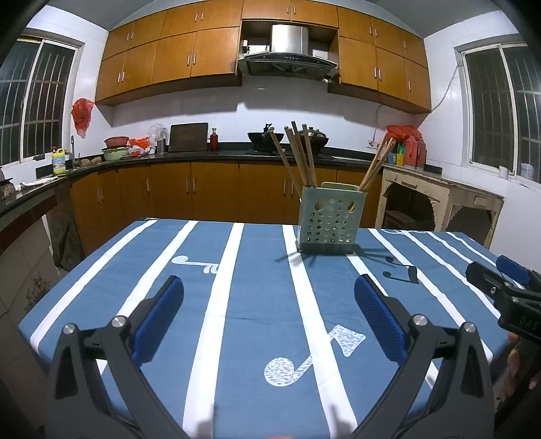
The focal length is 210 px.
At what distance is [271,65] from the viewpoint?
1.454 metres

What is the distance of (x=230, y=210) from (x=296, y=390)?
153.0 cm

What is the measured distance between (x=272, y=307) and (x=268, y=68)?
198.2 cm

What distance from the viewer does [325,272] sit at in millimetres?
368

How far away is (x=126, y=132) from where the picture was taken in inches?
73.21

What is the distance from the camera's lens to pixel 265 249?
444mm

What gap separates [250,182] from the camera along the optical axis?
1552mm

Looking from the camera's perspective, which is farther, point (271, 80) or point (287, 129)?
point (271, 80)

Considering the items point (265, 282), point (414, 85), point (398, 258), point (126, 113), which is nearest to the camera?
point (265, 282)

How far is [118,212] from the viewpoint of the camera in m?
1.540

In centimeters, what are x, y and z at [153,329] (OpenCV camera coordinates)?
(-5.3, 5.0, 7.4)

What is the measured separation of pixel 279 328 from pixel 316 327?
0.163 ft

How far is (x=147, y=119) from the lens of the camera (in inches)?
72.23

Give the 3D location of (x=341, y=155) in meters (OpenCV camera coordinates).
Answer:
(0.758, -0.681, 2.028)

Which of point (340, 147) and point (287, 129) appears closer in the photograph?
point (287, 129)

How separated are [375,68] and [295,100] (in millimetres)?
911

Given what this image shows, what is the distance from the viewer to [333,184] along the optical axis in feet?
1.444

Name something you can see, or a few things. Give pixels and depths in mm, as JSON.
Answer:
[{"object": "kitchen counter", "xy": [203, 155], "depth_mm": 1495}, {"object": "table", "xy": [250, 304], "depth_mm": 282}, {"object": "pale green perforated utensil holder", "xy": [330, 220], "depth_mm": 411}]
